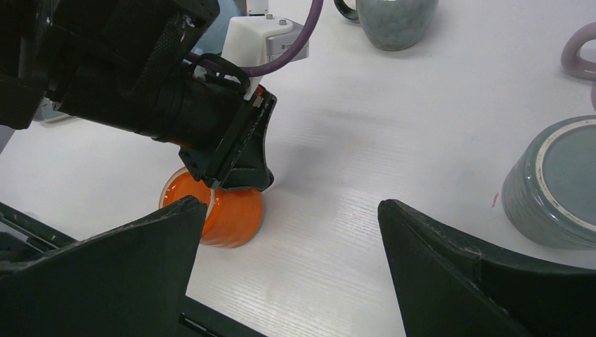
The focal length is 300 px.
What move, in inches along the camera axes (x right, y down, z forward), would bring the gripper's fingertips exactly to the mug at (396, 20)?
(4.6, -7.2, 7.5)
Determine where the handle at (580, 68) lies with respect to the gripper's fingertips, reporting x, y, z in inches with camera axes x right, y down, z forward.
(11.9, -4.8, 6.6)
